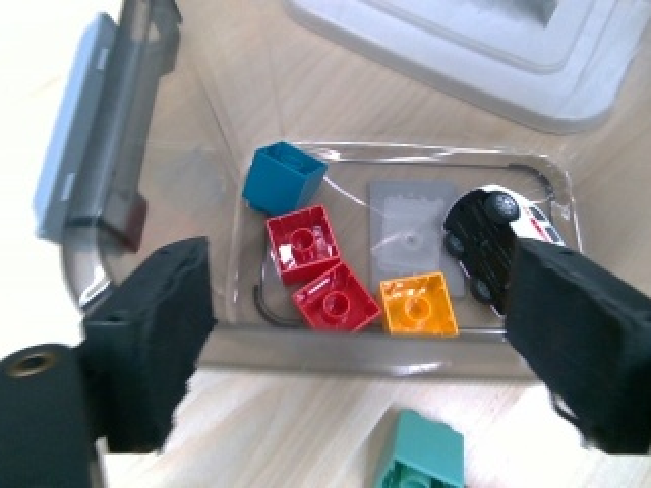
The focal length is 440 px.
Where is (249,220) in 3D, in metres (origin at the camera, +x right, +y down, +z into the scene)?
(-0.044, -0.014, 0.256)

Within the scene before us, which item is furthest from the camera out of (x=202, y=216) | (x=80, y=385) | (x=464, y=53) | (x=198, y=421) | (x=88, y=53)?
(x=464, y=53)

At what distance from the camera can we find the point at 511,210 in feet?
0.69

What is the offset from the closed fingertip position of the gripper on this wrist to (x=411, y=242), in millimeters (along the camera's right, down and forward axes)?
(40, -8, 138)

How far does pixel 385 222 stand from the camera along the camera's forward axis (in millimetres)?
257

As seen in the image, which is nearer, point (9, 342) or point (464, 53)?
point (9, 342)

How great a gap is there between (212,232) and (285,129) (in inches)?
3.90

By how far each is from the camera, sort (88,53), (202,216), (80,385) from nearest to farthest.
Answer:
(80,385) < (88,53) < (202,216)

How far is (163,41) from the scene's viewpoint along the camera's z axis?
15.7cm

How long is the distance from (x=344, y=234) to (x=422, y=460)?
122 millimetres

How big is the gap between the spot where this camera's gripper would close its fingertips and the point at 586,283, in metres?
0.05

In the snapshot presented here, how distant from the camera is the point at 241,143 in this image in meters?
0.27

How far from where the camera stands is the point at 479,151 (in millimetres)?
275

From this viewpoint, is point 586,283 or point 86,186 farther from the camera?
point 86,186

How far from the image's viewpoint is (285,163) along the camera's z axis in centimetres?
23.3

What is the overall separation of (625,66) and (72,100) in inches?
12.81

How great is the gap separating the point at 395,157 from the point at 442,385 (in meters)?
0.14

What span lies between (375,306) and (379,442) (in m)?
0.07

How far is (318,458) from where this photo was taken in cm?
21.4

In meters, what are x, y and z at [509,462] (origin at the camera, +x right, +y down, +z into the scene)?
(0.090, 0.107, 0.215)

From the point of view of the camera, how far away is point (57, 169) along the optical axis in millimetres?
140

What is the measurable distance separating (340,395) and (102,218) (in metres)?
0.15

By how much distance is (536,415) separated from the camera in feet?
0.73

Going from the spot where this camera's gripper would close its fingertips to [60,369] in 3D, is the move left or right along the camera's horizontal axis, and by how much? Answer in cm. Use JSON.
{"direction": "left", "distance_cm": 4.8}

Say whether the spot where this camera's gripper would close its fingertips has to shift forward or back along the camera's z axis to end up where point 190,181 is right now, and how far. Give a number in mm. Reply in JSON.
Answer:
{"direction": "forward", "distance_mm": 69}

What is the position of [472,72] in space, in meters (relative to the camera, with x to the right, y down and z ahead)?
(0.096, -0.112, 0.286)

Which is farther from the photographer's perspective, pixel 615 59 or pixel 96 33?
pixel 615 59
